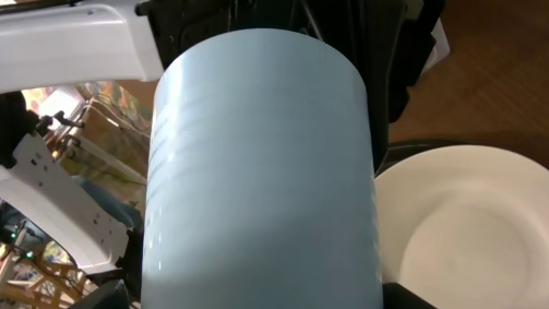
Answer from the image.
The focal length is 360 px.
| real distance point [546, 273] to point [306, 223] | 31.3 cm |
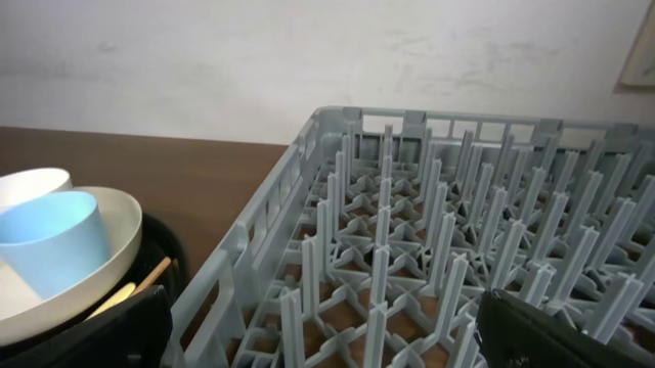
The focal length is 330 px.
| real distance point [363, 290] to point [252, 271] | 11.3 cm |
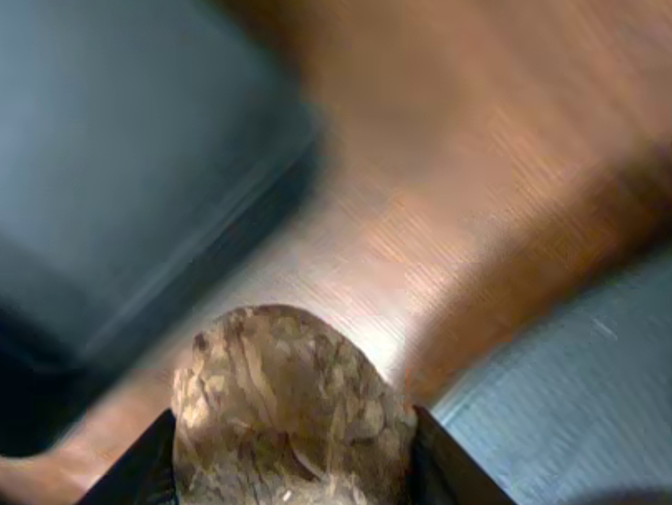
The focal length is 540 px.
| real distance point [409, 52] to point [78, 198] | 13.1 cm |
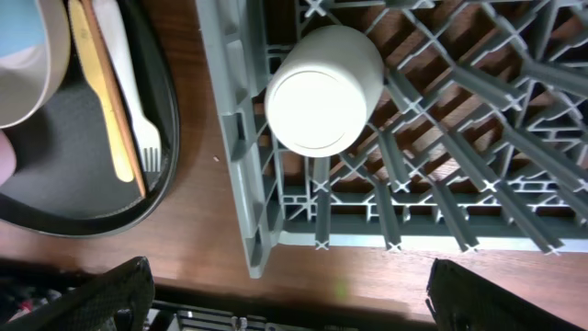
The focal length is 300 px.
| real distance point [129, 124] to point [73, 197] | 14.3 cm |
